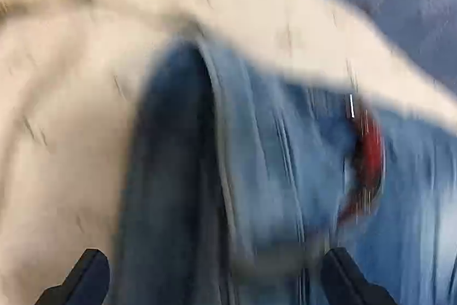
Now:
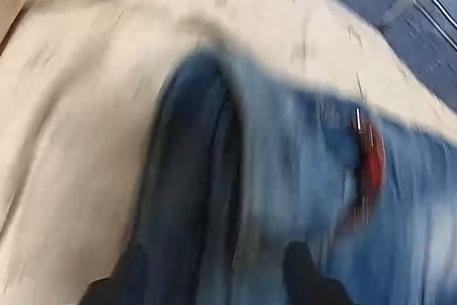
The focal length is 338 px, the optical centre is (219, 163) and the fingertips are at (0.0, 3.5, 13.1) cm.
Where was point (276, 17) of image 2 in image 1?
[257, 7]
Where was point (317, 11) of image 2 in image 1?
out of view
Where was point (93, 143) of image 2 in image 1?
[76, 146]
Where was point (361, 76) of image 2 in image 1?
[351, 62]
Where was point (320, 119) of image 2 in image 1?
[312, 108]
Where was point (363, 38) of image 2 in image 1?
[350, 22]
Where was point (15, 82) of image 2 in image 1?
out of view
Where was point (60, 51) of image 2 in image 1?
[35, 56]
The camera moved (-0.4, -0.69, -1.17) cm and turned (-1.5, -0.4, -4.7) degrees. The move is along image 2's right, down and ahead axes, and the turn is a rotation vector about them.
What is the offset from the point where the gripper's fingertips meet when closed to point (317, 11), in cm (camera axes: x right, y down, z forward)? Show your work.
Same point in image 1: out of view, so can't triangulate
Depth ≈ 22.8 cm
Right of the camera ≈ 7.4 cm
Down from the camera ≈ -11.4 cm
From the fingertips = (right, down, depth) − fingertips = (7.4, -11.4, 22.8) − (0.0, 3.5, 13.1) = (7.4, -14.9, 9.7) cm
If I closed now, would that point be between the fingertips? no
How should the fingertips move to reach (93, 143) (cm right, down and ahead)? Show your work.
Same point in image 1: (76, 146)
Lens distortion: large, but it mostly cancels out here
Without the rotation = (76, 146) rotated by (1.5, 0.4, 4.7) degrees = (81, 126)
Disparity in y = 126 − 143 = -17 px
Pixels from centre = 126 − 163 = -37 px
Depth = (focal length × move down − pixels from centre × move ahead) ÷ disparity = (338 × (-0.69) − (-37) × (-1.17)) ÷ (-17) = (-233.22 − 43.29) ÷ (-17) = -276.51 ÷ (-17) = 16.3 cm
Right of the camera ≈ -6.4 cm
Down from the camera ≈ -1.0 cm
From the fingertips = (right, down, depth) − fingertips = (-6.4, -1.0, 16.3) − (0.0, 3.5, 13.1) = (-6.4, -4.5, 3.2) cm
If I closed now, would that point be between the fingertips? no
